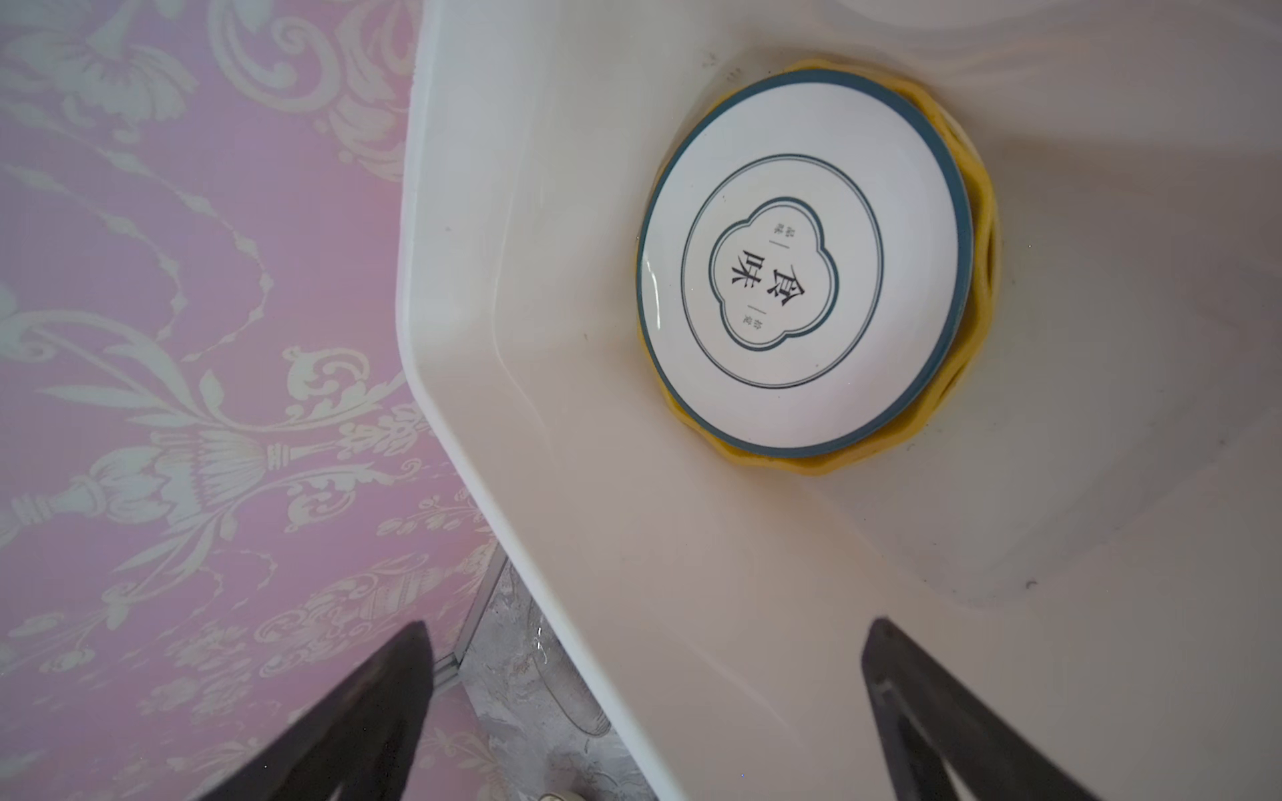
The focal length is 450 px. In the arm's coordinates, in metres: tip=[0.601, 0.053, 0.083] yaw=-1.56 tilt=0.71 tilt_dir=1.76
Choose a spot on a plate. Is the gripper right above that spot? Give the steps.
Plate: pixel (803, 254)
Where the gripper would land: (863, 365)
Offset right in the image ≈ -0.035 m
Offset up in the image ≈ 0.034 m
Image right, in the arm's axes = (cos(yaw), sin(yaw)) = (cos(-1.56), sin(-1.56)) = (0.011, -1.000)
Image up, in the arm's axes = (-sin(yaw), cos(yaw)) = (1.000, 0.011)
Move = offset right × image right + offset up × image up = -0.035 × (0.011, -1.000) + 0.034 × (1.000, 0.011) = (0.034, 0.035) m
Goal = tip + move = (0.601, 0.053) + (0.034, 0.035) = (0.635, 0.088) m
Length of the move = √(0.034² + 0.035²) = 0.049 m
Lined up (within 0.02 m)? 0.049 ≥ 0.02, so no
